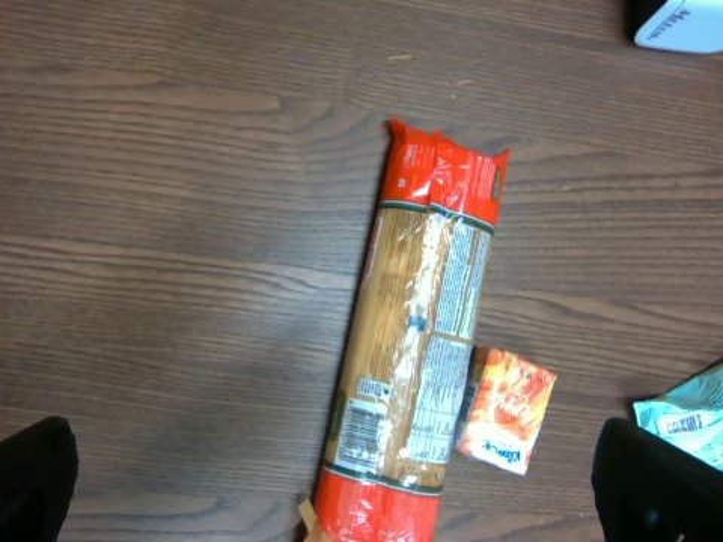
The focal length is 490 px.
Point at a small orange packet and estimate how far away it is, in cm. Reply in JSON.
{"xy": [511, 384], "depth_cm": 33.3}
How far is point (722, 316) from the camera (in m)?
0.388
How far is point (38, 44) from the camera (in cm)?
34.1
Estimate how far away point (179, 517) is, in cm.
32.8
